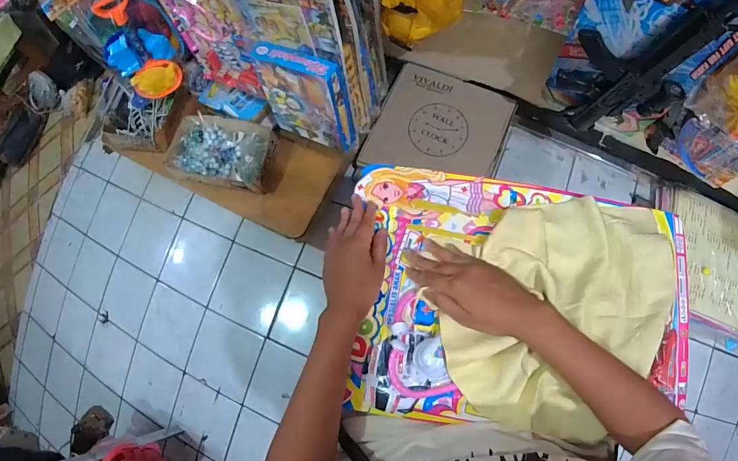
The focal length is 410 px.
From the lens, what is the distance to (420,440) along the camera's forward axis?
15.56 inches

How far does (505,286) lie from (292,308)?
2.399ft

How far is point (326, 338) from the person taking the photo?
0.412 meters

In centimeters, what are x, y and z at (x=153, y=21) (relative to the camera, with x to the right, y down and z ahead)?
(-48.0, -45.4, 72.5)

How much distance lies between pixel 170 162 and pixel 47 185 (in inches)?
35.44

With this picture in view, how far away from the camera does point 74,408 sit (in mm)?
1033

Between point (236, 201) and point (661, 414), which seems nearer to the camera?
point (661, 414)

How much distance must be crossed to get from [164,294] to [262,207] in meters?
0.431

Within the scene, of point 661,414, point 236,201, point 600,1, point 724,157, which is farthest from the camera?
point 236,201

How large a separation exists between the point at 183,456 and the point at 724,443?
62.32 inches

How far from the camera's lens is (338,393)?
399 millimetres

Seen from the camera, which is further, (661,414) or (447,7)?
(447,7)

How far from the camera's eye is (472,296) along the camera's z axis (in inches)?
15.22

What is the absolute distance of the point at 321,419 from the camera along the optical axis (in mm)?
377

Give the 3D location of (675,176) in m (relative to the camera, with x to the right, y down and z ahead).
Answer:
(0.907, -0.178, 0.982)

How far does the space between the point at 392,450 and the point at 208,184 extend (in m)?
0.785

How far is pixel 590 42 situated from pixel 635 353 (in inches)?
19.67

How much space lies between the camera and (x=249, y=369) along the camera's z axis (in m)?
1.005

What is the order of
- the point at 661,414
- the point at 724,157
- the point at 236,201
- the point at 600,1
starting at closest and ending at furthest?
the point at 661,414
the point at 600,1
the point at 724,157
the point at 236,201

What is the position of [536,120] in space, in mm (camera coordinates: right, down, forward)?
(458, -313, 1056)

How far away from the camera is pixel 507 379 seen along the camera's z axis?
39.8cm

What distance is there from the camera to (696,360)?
845 mm
